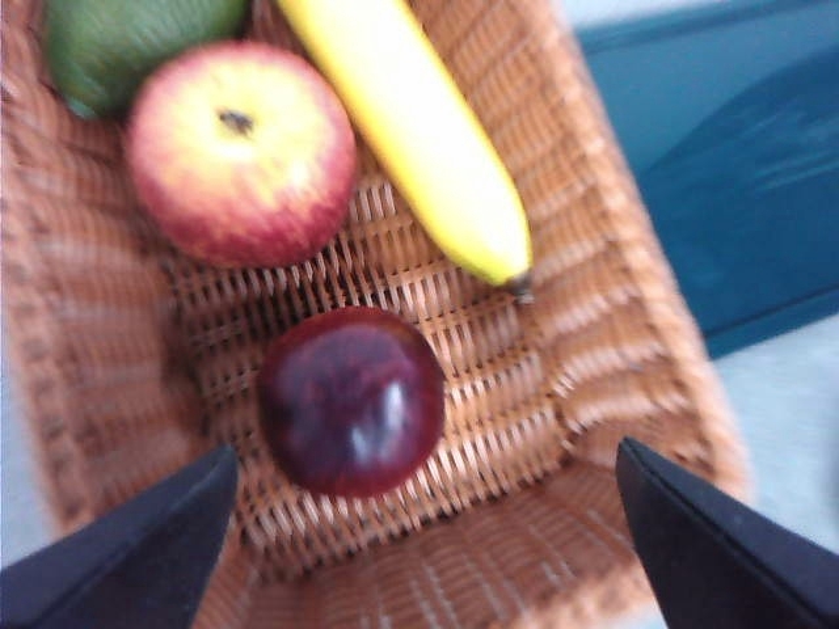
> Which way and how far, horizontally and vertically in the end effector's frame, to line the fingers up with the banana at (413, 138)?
The gripper should go 0.7cm left and 5.6cm up.
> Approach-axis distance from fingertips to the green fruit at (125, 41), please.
10.2cm forward.
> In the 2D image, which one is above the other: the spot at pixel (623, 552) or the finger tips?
The finger tips appear above the spot at pixel (623, 552) in the 2D image.
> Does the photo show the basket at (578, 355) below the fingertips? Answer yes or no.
No.
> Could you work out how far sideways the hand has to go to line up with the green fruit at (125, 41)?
Around 9.7cm left.
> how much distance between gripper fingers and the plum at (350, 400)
approx 5.0cm
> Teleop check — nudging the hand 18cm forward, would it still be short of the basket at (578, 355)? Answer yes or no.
no
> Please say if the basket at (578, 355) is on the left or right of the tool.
Right!
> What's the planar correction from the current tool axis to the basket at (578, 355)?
Shift 5.5cm right and 2.1cm down.
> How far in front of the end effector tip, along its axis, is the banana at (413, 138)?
11.0cm.
